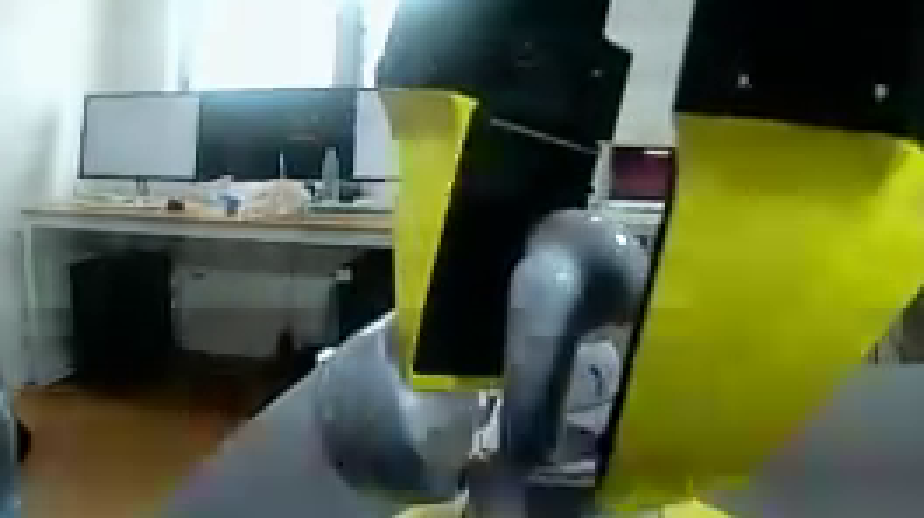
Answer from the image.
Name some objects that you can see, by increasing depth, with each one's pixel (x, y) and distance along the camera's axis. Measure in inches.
1. white desk: [148, 222]; 82.8 in
2. black computer tower: [365, 292]; 86.7 in
3. computer monitor: [134, 134]; 96.8 in
4. computer monitor: [243, 134]; 97.8 in
5. computer monitor: [376, 159]; 98.6 in
6. computer monitor: [638, 173]; 102.0 in
7. black computer tower: [120, 302]; 102.7 in

